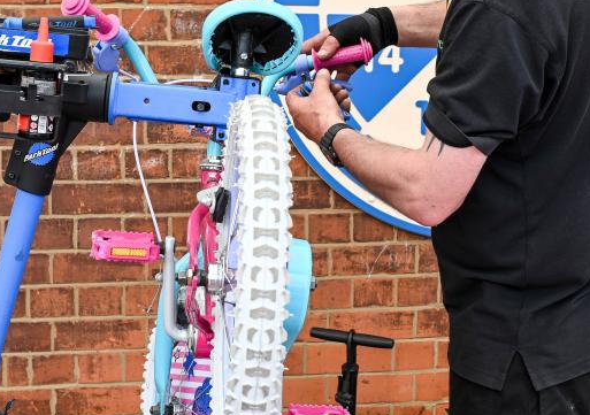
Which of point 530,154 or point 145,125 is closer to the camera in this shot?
point 530,154

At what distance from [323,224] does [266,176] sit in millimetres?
2011

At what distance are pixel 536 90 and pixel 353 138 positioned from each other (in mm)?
390

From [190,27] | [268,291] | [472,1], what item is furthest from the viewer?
[190,27]

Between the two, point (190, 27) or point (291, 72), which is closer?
point (291, 72)

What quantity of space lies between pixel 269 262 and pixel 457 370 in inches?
31.9

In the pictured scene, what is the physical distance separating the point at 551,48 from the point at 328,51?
543 millimetres

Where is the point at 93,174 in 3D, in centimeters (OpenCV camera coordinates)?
(-68, -11, 344)

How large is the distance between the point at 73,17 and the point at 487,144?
2.83 feet

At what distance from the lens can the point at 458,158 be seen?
6.41 ft

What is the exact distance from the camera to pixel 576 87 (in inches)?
79.6

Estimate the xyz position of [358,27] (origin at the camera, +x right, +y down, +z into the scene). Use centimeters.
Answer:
(15, -43, 242)

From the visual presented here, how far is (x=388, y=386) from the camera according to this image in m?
3.81

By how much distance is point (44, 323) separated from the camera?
3500mm

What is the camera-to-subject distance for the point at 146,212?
3.51 m

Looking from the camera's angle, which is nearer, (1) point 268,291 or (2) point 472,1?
(1) point 268,291

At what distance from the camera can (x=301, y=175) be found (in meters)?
3.60

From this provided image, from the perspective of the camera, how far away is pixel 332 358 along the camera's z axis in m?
3.74

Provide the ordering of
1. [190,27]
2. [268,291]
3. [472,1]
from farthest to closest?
[190,27], [472,1], [268,291]

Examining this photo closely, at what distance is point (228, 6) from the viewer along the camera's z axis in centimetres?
204

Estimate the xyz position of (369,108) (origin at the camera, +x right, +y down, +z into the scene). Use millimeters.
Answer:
(260, -345, 3582)

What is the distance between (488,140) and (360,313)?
1.85 m

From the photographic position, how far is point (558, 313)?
215 centimetres
